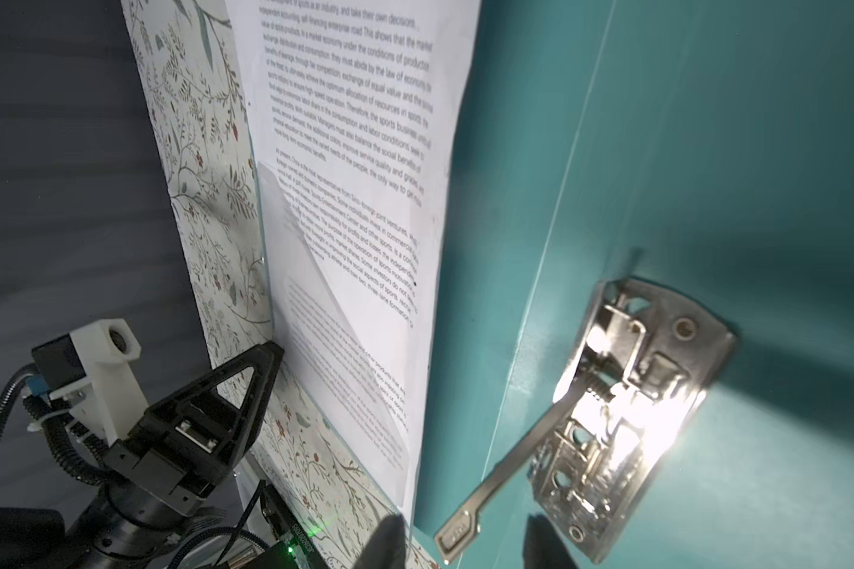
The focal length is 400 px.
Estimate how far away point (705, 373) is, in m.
0.10
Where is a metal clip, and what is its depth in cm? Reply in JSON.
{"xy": [652, 351], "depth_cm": 11.2}
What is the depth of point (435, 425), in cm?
19.9
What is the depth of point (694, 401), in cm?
10.7
